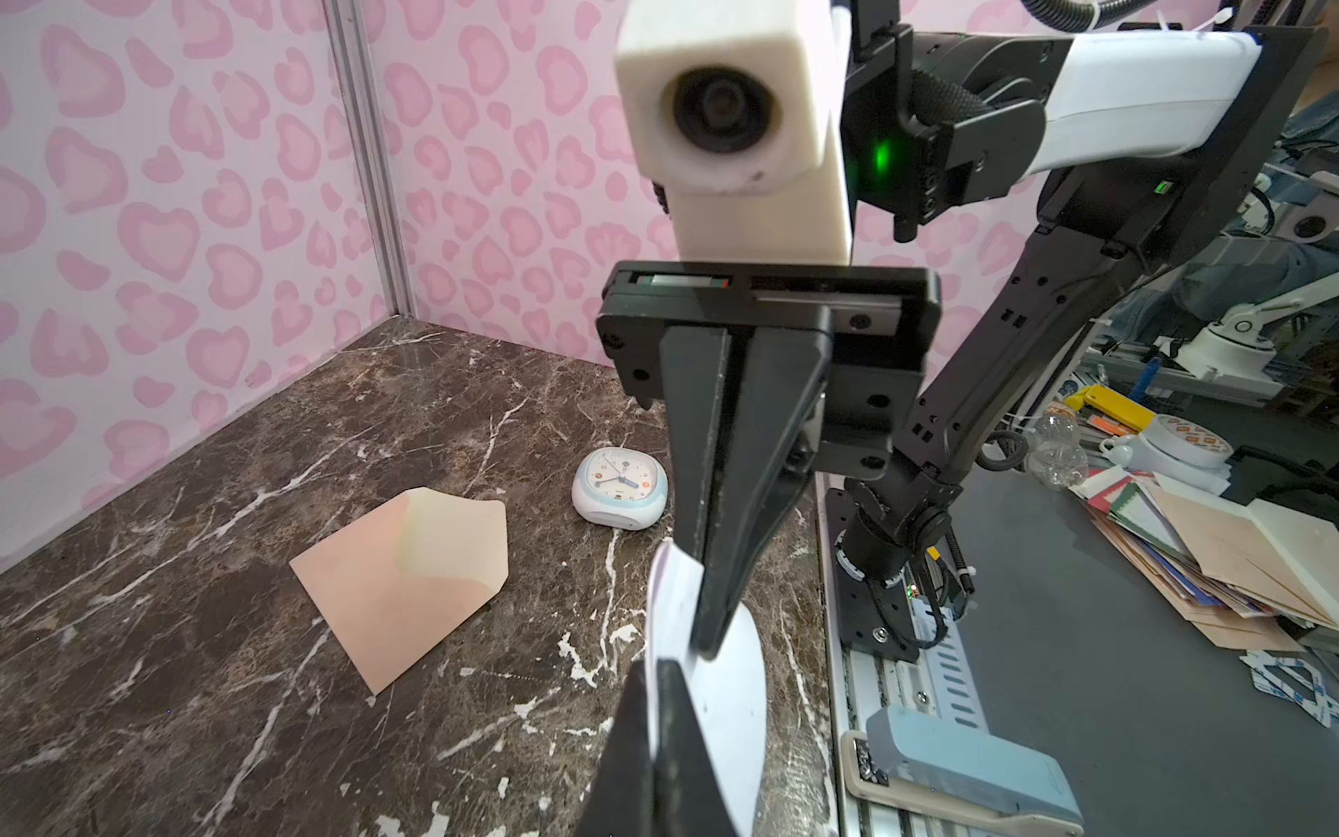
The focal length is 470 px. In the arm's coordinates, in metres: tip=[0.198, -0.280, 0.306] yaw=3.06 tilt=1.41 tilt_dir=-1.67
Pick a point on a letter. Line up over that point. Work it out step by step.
Letter: pixel (731, 696)
Where the gripper would land: below the picture
Error right in the picture ≈ 0.024 m
Error up in the picture ≈ 0.012 m
Picture right, in the arm's axes = (cos(yaw), sin(yaw)) = (cos(3.06), sin(3.06)) = (-0.997, 0.082)
Picture up, in the arm's axes = (-sin(yaw), cos(yaw)) = (-0.082, -0.997)
Move = error right × picture right + error up × picture up = 0.024 × (-0.997, 0.082) + 0.012 × (-0.082, -0.997) = (-0.025, -0.010) m
Target = tip + move = (0.198, -0.280) + (-0.025, -0.010) = (0.173, -0.290) m
Length of the move = √((-0.025)² + (-0.010)²) = 0.027 m
Lined up before the move (within 0.02 m)? 0.027 ≥ 0.02, so no
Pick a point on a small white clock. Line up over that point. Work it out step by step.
Small white clock: pixel (619, 485)
Where the gripper would land: below the picture
Error right in the picture ≈ -0.003 m
Error up in the picture ≈ 0.329 m
Picture right, in the arm's axes = (cos(yaw), sin(yaw)) = (cos(3.06), sin(3.06)) = (-0.997, 0.082)
Picture up, in the arm's axes = (-sin(yaw), cos(yaw)) = (-0.082, -0.997)
Move = error right × picture right + error up × picture up = -0.003 × (-0.997, 0.082) + 0.329 × (-0.082, -0.997) = (-0.024, -0.328) m
Target = tip + move = (0.198, -0.280) + (-0.024, -0.328) = (0.174, -0.608) m
Length of the move = √((-0.024)² + (-0.328)²) = 0.329 m
Lined up before the move (within 0.02 m)? 0.329 ≥ 0.02, so no
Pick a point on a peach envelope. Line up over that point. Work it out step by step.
Peach envelope: pixel (391, 572)
Where the gripper would land: below the picture
Error right in the picture ≈ -0.206 m
Error up in the picture ≈ 0.229 m
Picture right, in the arm's axes = (cos(yaw), sin(yaw)) = (cos(3.06), sin(3.06)) = (-0.997, 0.082)
Picture up, in the arm's axes = (-sin(yaw), cos(yaw)) = (-0.082, -0.997)
Move = error right × picture right + error up × picture up = -0.206 × (-0.997, 0.082) + 0.229 × (-0.082, -0.997) = (0.187, -0.245) m
Target = tip + move = (0.198, -0.280) + (0.187, -0.245) = (0.385, -0.525) m
Length of the move = √(0.187² + (-0.245)²) = 0.308 m
Lined up before the move (within 0.02 m)? 0.308 ≥ 0.02, so no
